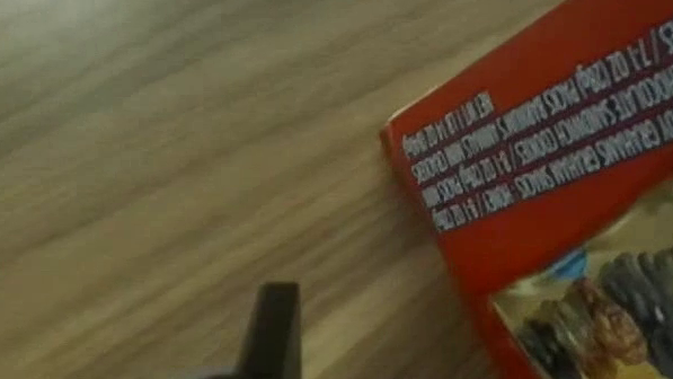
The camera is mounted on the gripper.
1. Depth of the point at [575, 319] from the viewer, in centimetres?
19.8 cm
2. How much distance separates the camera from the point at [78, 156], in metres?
0.198 m
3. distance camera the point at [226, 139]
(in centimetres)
21.7 cm
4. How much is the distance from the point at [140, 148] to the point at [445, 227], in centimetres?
8.3 cm
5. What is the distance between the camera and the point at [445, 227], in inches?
8.8 in
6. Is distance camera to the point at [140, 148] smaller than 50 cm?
Yes
